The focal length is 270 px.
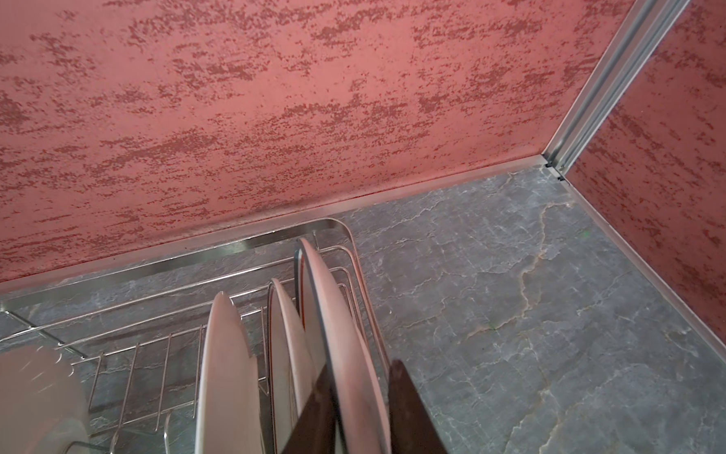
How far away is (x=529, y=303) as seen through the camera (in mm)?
305

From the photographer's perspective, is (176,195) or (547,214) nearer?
(176,195)

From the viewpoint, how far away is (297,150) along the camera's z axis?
319mm

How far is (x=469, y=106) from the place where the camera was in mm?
345

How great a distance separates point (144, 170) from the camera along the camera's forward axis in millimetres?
285

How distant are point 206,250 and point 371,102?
26.6 centimetres

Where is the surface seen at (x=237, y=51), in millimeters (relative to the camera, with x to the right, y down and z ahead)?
(-105, -138, 227)

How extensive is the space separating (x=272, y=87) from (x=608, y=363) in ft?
1.340

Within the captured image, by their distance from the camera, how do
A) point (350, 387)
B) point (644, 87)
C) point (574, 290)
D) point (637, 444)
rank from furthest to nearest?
point (644, 87)
point (574, 290)
point (637, 444)
point (350, 387)

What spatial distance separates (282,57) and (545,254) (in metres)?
0.354

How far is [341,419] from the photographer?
7.4 centimetres

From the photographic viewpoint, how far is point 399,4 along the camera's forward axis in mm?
236

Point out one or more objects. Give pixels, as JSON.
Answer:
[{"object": "end plate", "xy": [337, 322]}]

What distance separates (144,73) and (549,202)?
18.59 inches

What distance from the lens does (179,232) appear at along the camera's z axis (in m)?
0.370

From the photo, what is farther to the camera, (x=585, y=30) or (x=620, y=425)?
(x=585, y=30)

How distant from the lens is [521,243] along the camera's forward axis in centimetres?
34.7

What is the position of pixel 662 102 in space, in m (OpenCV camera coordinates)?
(0.355, -0.139, 0.327)
